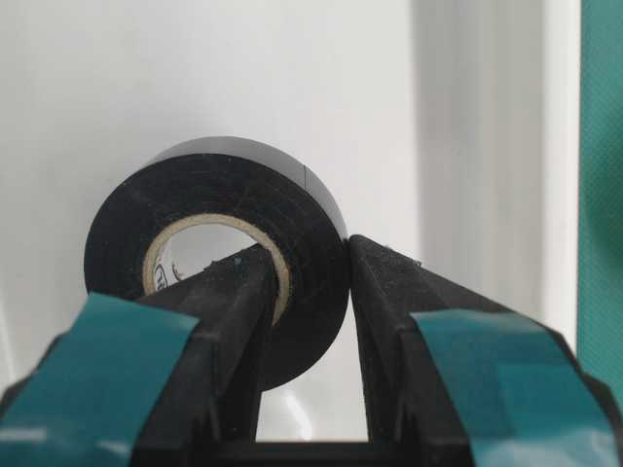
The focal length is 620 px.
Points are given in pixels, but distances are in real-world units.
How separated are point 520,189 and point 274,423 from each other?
0.397ft

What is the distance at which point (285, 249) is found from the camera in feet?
0.50

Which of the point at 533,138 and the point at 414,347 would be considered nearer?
the point at 414,347

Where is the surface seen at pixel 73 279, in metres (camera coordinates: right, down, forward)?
(-0.082, 0.018, 0.223)

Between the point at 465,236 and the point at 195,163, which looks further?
the point at 465,236

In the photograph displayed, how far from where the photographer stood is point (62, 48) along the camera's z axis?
8.15 inches

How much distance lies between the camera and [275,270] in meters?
0.15

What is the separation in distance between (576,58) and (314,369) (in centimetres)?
12.9

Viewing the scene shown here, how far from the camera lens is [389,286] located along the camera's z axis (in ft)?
0.35

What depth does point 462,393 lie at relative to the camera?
0.234ft

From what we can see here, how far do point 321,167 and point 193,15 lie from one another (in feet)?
0.21

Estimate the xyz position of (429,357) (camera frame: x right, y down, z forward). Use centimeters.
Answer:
(1.6, 1.6, 7.9)

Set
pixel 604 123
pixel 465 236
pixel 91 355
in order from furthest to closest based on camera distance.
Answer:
pixel 465 236
pixel 604 123
pixel 91 355

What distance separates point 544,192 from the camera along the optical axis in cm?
15.9

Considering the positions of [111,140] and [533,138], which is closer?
[533,138]

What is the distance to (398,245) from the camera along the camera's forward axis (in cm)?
20.6

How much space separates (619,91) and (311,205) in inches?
3.83

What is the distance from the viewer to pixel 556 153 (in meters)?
0.16

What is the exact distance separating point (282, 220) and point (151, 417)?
0.09 m

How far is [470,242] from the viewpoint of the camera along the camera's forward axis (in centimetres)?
19.6

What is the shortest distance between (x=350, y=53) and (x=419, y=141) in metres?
0.04

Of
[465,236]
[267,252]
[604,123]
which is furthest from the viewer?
[465,236]

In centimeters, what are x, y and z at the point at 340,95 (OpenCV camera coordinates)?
(1.2, -4.2, 19.5)
